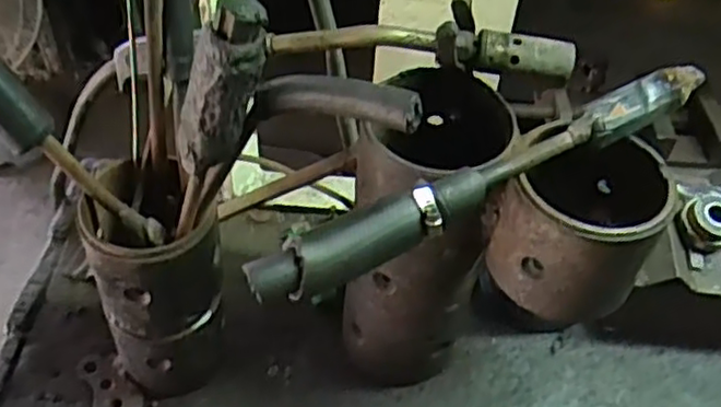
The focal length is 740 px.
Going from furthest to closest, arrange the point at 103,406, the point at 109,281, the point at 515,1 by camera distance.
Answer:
the point at 515,1 > the point at 103,406 > the point at 109,281

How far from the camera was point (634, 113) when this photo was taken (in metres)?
0.405

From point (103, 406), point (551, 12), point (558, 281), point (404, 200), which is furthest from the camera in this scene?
point (551, 12)

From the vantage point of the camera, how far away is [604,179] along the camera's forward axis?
45.0cm

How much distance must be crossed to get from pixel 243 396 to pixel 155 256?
0.587ft

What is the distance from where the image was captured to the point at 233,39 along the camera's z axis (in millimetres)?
334

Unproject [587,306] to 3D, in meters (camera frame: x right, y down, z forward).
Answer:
(0.129, 0.059, 0.423)

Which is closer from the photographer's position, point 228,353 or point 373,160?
point 373,160

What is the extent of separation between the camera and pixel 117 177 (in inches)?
18.07

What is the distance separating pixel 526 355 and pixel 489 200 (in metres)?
0.212

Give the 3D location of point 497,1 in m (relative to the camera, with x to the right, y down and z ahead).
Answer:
(0.126, -0.185, 0.681)

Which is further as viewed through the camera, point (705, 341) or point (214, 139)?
point (705, 341)

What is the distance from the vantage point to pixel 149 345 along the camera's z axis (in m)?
0.494

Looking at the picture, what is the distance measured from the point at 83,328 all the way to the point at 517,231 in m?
0.356

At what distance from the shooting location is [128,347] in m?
0.502

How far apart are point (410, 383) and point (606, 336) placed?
17.7cm

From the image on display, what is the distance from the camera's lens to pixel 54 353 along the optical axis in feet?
1.844

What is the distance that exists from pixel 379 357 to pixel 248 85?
0.836 ft

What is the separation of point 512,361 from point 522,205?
0.230 meters

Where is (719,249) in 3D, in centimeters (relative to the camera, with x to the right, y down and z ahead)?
(27.4, 3.5, 56.6)

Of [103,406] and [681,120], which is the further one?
[681,120]

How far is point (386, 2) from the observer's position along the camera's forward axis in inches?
27.36

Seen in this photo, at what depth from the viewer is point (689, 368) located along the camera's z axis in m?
0.588
